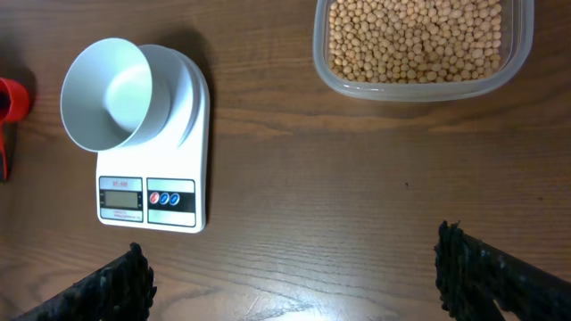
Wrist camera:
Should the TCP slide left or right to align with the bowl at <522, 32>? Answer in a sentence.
To reach the bowl at <522, 32>, the hand has to go right.
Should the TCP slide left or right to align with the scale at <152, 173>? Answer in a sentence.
To reach the scale, the hand has to go left.
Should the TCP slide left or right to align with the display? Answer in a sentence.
To reach the display, the hand has to go left.
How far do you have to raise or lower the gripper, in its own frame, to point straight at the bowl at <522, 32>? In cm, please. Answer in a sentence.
For the arm to point straight at the bowl at <522, 32>, its up/down shift in the gripper frame is 6.8 centimeters up.
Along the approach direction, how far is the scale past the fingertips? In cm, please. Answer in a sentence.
Counting only the direction the gripper points, the scale is ahead of the jaw tips by 23.3 centimeters.
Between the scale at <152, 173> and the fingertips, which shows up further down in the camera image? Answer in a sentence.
The fingertips are further down in the camera image.
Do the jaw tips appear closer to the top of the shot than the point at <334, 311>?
Yes.
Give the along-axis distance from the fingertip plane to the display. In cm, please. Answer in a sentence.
Projected onto the approach axis, the distance from the fingertips to the display comes to 23.3 centimeters.
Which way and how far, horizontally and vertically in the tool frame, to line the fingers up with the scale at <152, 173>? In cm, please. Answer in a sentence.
To center the scale at <152, 173> on the tool axis, the gripper moves 15.7 centimeters to the left and 8.7 centimeters down.
